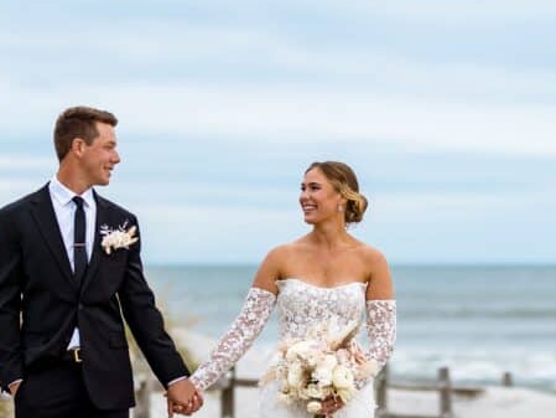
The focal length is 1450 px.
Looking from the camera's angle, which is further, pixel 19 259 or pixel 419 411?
pixel 419 411

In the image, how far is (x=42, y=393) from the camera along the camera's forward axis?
6.49m

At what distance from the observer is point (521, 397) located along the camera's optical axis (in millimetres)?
25734

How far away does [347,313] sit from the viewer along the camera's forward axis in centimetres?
708

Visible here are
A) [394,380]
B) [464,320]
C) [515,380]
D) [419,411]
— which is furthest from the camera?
[464,320]

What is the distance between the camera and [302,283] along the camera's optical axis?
707cm

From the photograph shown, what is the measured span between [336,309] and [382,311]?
0.79 ft

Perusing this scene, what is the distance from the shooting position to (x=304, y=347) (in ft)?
22.5

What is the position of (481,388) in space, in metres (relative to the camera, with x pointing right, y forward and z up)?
(3.63, 25.79, -3.21)

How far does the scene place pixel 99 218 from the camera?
6632mm

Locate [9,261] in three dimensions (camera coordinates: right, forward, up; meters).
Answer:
(-1.22, 6.56, -0.24)

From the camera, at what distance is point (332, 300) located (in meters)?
7.06

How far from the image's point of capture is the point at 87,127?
21.7 feet

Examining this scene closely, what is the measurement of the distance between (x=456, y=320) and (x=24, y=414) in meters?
63.6

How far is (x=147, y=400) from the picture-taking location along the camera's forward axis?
16038mm

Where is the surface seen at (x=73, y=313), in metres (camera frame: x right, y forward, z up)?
(-0.92, 6.50, -0.47)

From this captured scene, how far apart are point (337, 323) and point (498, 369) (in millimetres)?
40431

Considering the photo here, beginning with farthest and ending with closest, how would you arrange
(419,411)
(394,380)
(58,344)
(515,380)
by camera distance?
1. (515,380)
2. (394,380)
3. (419,411)
4. (58,344)

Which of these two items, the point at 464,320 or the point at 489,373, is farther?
the point at 464,320

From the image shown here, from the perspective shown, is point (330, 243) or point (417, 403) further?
point (417, 403)

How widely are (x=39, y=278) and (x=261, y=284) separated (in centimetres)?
116

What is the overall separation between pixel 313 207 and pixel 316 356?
2.38ft

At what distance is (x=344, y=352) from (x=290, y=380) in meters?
0.31
